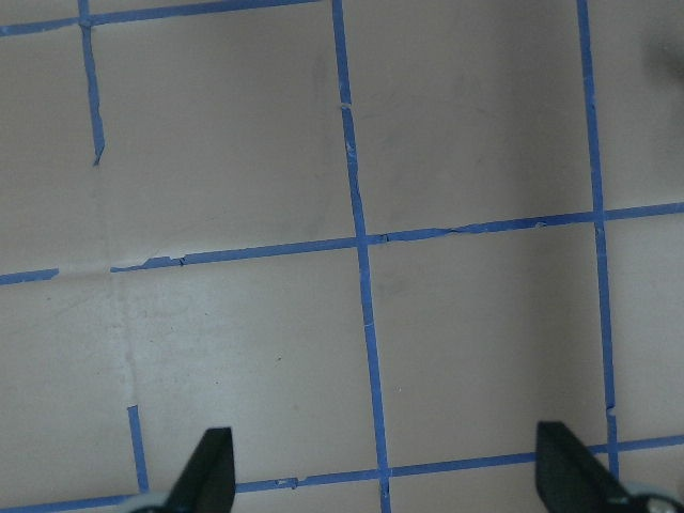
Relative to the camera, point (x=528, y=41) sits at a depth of 19 inches.
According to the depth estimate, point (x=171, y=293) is 20 inches from the camera.
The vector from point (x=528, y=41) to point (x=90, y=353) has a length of 21 inches.
